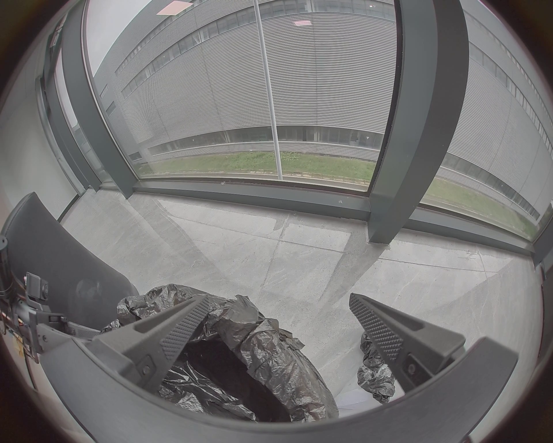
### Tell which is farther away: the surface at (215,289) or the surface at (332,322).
the surface at (215,289)

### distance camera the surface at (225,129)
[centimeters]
42.9 cm

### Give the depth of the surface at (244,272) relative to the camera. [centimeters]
38.8 cm

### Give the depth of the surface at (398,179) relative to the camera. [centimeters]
25.2 cm

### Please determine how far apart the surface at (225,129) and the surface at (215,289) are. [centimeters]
48.6 cm

